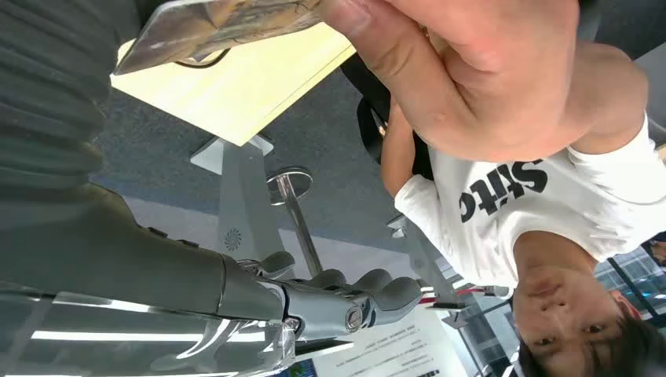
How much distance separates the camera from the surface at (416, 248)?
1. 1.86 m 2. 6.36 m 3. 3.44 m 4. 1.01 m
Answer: 3
